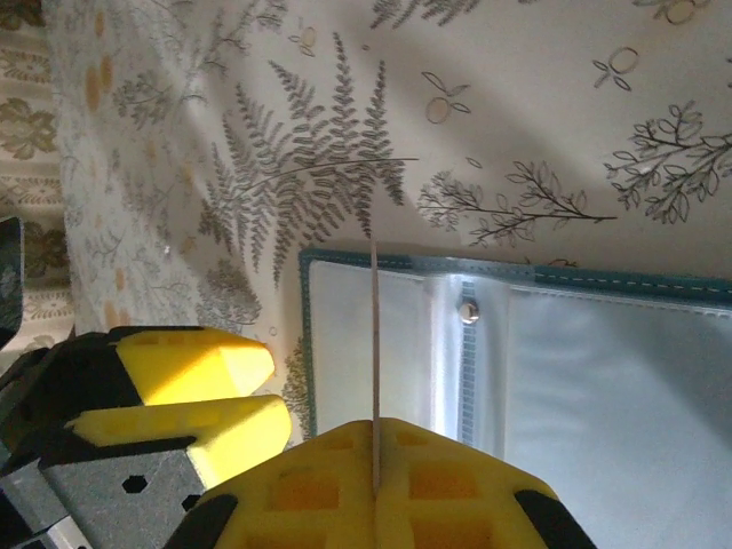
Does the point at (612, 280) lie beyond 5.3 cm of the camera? Yes
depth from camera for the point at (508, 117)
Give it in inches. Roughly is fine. 5 in
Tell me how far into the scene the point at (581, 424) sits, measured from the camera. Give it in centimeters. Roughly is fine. 11 cm
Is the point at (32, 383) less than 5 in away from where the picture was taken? No
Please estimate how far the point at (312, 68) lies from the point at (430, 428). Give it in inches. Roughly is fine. 6 in
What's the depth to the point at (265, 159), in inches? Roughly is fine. 8 in
